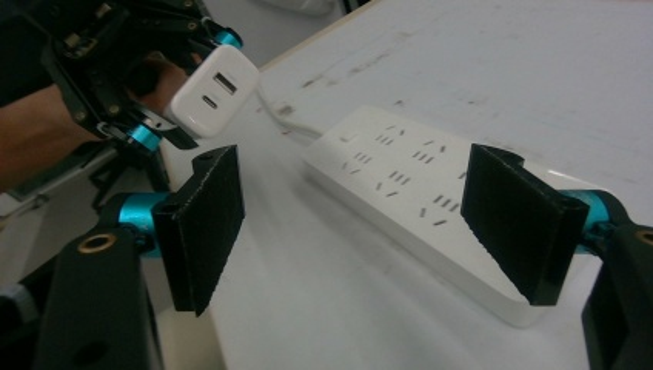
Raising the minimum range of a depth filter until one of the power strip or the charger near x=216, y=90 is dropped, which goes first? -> The charger.
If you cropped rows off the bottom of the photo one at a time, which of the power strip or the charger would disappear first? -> The power strip.
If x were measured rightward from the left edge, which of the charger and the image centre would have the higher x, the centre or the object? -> The centre.
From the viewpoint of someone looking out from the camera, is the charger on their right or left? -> Left.
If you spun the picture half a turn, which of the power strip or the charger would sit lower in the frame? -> The charger.
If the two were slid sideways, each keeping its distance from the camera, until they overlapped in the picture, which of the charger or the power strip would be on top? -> The charger.
